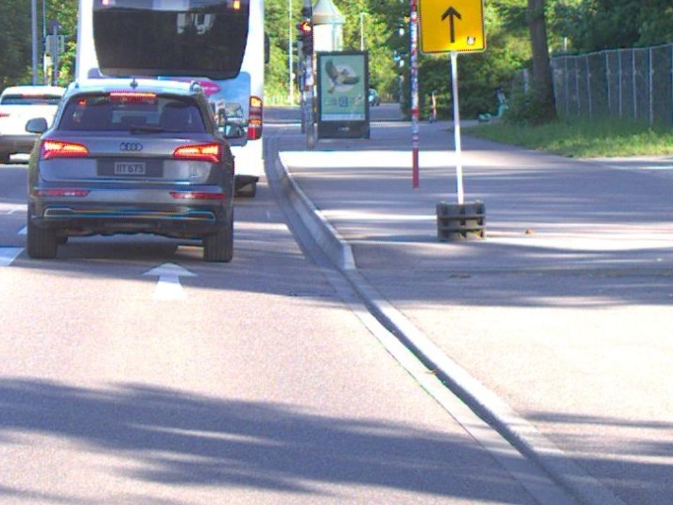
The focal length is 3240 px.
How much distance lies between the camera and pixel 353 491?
13.0 m

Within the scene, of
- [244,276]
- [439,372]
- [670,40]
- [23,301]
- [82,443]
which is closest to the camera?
[82,443]

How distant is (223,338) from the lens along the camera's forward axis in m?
21.1

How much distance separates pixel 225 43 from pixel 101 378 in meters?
25.1

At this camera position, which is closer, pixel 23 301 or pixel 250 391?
pixel 250 391

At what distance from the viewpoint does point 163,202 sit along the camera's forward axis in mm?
28350

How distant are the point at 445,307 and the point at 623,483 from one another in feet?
34.9

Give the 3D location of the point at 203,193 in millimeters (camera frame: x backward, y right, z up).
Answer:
(-28521, -1166, 518)

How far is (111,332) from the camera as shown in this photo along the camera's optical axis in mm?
21357

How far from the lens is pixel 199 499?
1273 centimetres

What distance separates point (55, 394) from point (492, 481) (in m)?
3.95

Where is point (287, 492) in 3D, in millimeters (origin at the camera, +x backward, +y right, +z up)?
(-12885, -193, -942)

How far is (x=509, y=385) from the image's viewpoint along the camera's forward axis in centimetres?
1776

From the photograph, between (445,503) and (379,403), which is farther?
(379,403)

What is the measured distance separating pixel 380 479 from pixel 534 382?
4324 millimetres

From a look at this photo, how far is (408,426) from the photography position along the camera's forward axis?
15.6 metres

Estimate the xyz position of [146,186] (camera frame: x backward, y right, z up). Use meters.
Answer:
(-28.40, -1.67, 0.58)

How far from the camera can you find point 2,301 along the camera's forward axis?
23.9 m

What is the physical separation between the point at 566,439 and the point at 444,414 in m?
1.52

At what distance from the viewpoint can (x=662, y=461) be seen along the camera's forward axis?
13.9 m

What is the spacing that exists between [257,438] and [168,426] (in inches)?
23.0

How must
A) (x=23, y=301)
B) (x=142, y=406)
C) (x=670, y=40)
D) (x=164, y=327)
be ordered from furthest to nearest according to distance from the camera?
(x=670, y=40) > (x=23, y=301) > (x=164, y=327) > (x=142, y=406)

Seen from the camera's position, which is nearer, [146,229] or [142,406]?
[142,406]
